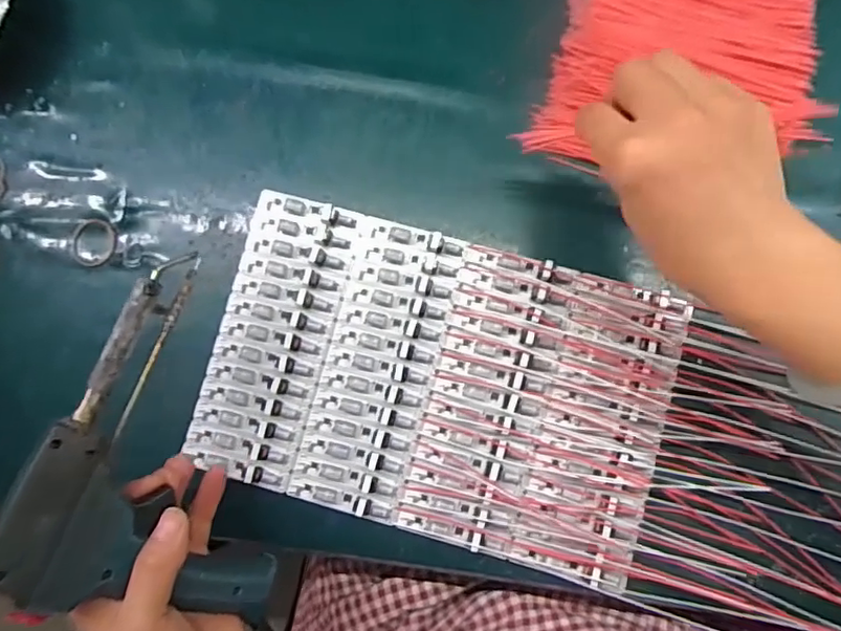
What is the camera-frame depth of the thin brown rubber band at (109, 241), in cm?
42.0
